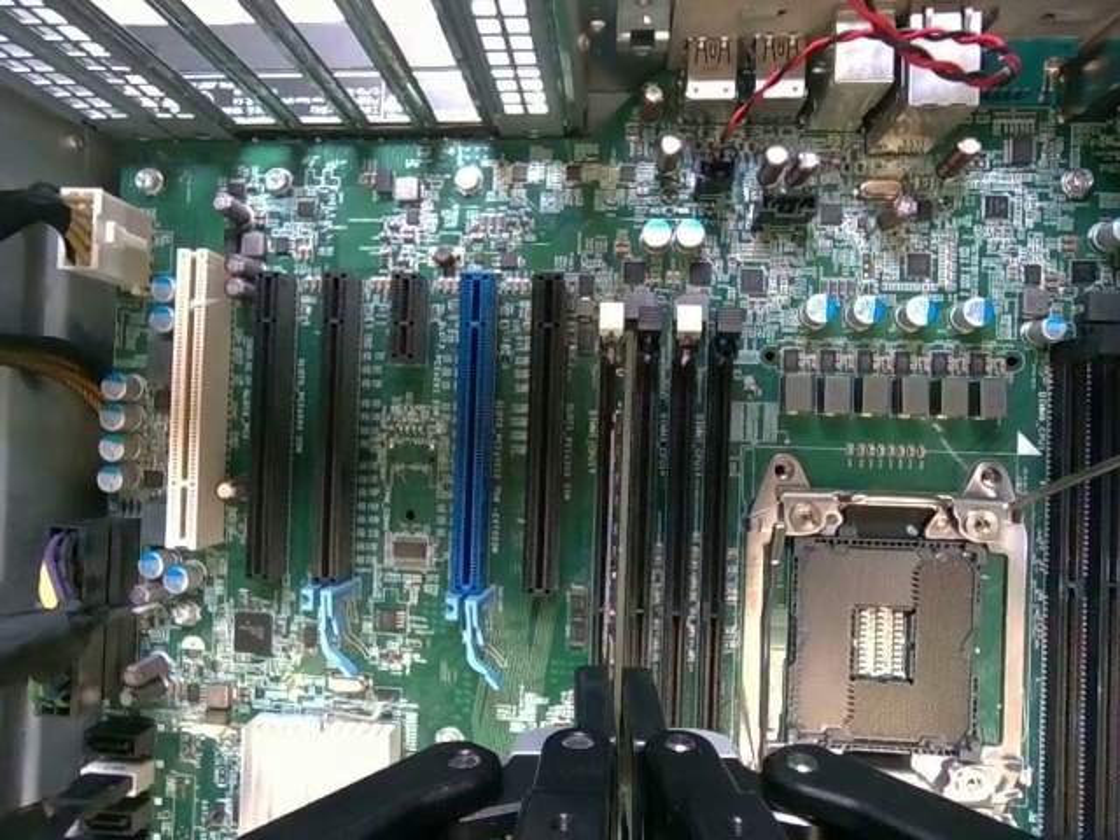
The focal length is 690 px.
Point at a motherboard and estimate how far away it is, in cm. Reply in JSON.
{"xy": [499, 415], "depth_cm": 20.2}
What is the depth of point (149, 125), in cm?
20.2
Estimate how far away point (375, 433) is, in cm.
20.5
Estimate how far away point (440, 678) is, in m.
0.202
